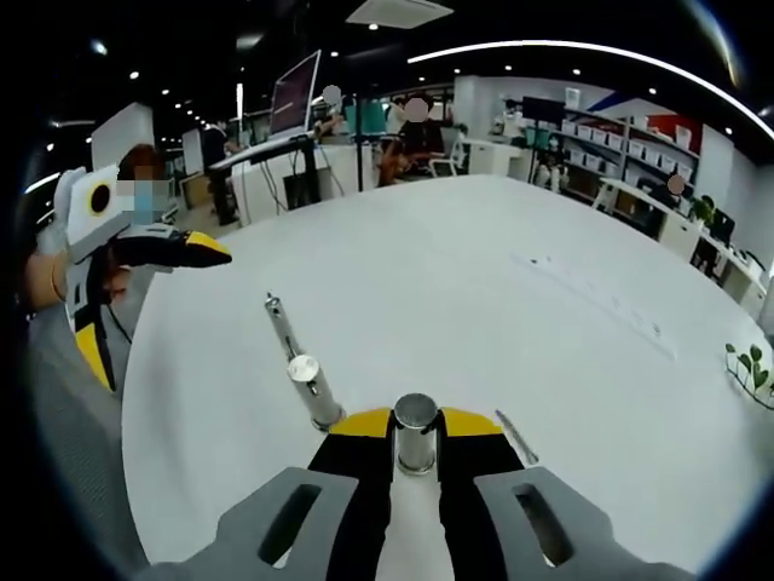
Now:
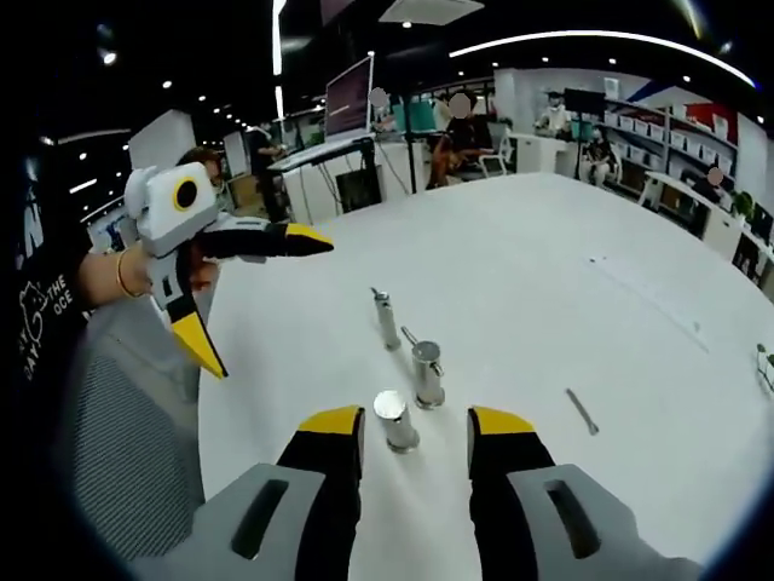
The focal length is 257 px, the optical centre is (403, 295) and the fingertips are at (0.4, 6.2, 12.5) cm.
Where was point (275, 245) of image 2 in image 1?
[178, 254]
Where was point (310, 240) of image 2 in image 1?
[207, 249]
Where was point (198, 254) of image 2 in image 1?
[114, 261]
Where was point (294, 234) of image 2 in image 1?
[193, 243]
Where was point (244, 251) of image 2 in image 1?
[152, 259]
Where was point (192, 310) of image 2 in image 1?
[92, 320]
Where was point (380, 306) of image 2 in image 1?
[271, 313]
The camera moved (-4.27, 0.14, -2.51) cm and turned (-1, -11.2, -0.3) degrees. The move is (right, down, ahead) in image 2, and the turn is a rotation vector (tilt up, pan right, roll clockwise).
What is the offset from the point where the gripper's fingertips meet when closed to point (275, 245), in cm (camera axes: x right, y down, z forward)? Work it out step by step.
Match in image 1: (178, 254)
Lens distortion: too large to triangulate
Estimated depth ≈ 21.1 cm
Right of the camera ≈ -11.7 cm
Down from the camera ≈ -4.6 cm
From the fingertips = (right, down, depth) - fingertips = (-11.7, -4.6, 21.1) - (0.4, 6.2, 12.5) = (-12.1, -10.8, 8.6) cm
If I closed now, would that point be between the fingertips? no
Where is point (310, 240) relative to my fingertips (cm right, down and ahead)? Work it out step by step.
Match in image 1: (207, 249)
Lens distortion: too large to triangulate
Estimated depth ≈ 21.6 cm
Right of the camera ≈ -8.3 cm
Down from the camera ≈ -4.9 cm
From the fingertips = (right, down, depth) - fingertips = (-8.3, -4.9, 21.6) - (0.4, 6.2, 12.5) = (-8.7, -11.1, 9.1) cm
If I closed now, would that point be between the fingertips? no
